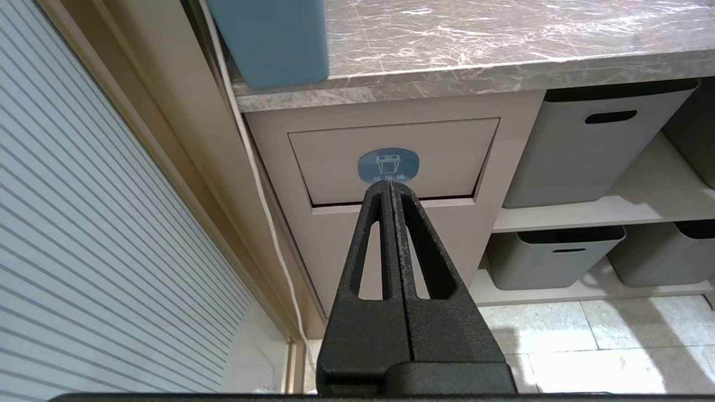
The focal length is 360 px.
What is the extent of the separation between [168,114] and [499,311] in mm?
1051

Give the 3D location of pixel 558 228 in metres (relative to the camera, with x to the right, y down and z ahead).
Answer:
(0.434, 0.049, 0.776)

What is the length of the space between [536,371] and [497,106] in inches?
33.36

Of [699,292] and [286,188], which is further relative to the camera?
[699,292]

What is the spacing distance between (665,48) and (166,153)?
0.57 m

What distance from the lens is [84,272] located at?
326 millimetres

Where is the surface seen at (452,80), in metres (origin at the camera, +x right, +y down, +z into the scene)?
(0.112, -0.143, 0.418)

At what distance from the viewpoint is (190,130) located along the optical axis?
44.1cm

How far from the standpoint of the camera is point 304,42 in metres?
0.37

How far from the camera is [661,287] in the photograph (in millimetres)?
1084

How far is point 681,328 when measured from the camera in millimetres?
1043

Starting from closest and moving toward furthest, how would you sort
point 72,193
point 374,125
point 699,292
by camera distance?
point 72,193
point 374,125
point 699,292

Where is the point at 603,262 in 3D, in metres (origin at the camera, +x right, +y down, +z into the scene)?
(0.785, 0.183, 1.144)

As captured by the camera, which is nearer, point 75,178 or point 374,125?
point 75,178

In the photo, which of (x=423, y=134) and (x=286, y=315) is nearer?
(x=423, y=134)

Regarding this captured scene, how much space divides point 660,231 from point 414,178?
0.72m

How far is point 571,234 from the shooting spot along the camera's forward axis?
96.5 cm

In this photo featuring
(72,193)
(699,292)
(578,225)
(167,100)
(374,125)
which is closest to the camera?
(72,193)

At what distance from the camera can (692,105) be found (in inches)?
31.41

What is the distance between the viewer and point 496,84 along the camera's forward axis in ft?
1.39

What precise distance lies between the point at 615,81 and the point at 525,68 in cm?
11.7

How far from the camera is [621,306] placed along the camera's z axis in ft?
3.58

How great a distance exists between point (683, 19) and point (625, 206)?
457 millimetres
